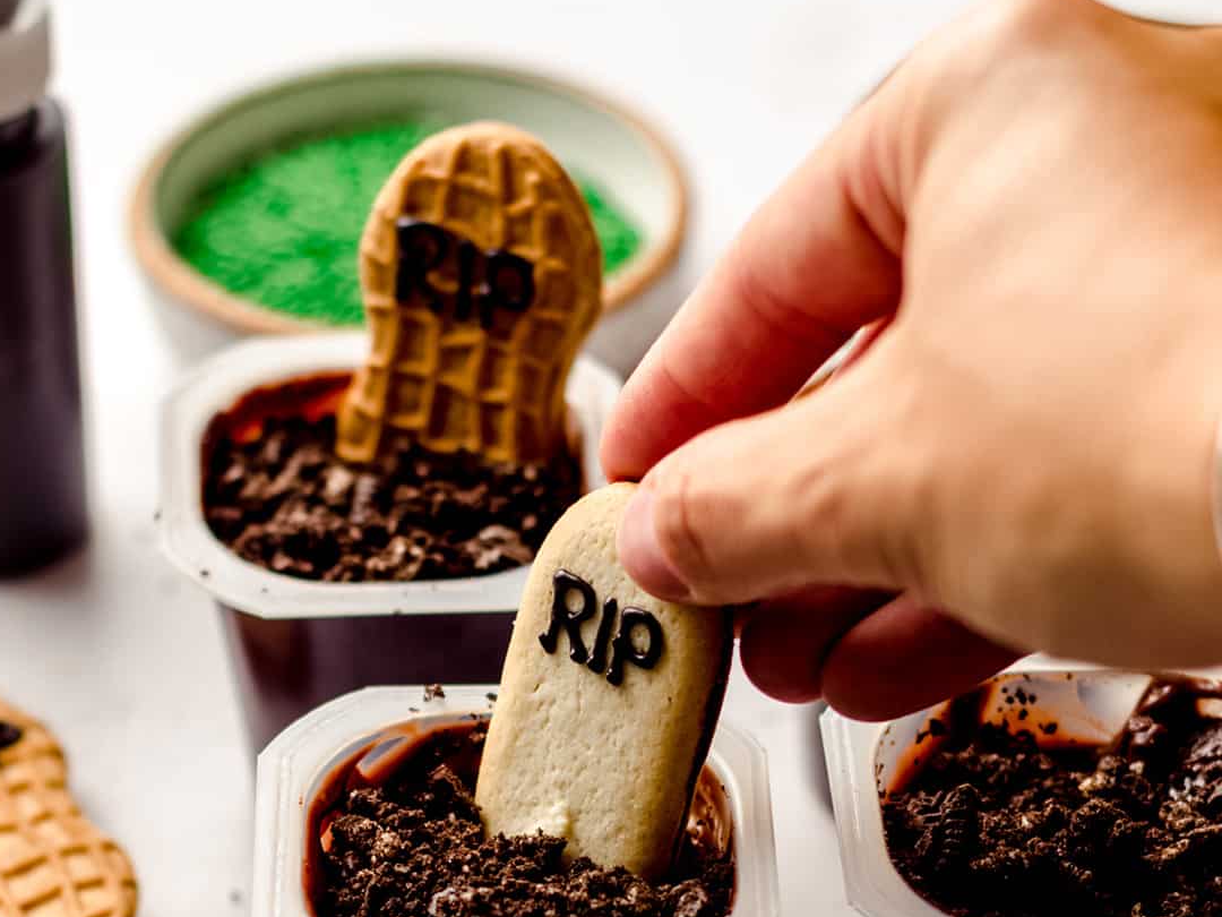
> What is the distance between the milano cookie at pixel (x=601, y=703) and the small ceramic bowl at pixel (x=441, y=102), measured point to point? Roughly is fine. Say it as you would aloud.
twenty-four centimetres
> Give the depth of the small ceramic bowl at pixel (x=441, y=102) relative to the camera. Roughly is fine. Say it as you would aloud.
sixty-five centimetres
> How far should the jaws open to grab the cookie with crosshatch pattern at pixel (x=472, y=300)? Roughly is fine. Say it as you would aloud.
four centimetres
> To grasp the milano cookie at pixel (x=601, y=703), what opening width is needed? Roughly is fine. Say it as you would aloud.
three centimetres
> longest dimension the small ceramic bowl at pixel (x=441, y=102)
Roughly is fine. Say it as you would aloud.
ten centimetres
